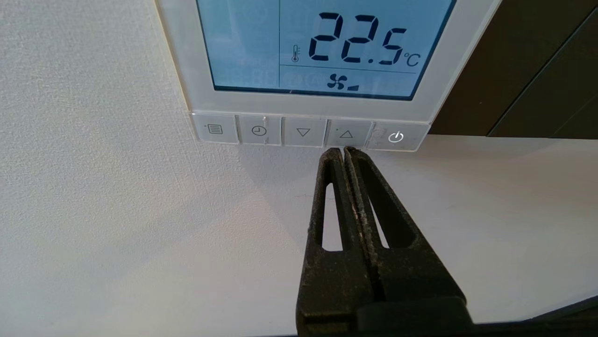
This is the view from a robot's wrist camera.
Question: Could you estimate how far the up-arrow button seen at x=345, y=134 is from the camera, in metres?
Answer: 0.106

Question: please estimate depth for the point at x=179, y=210
(Unit: metres)
Answer: 0.194

Question: how much deeper in the frame is the lit power button seen at x=396, y=137 than the point at x=361, y=321
(Unit: metres)
Answer: 0.042

Question: Camera distance of the point at x=497, y=253, in metres?
Answer: 0.248

Question: distance from camera to the point at x=384, y=28, in metres?
Answer: 0.076

Question: depth of the point at x=250, y=113
(Unit: metres)
Answer: 0.098

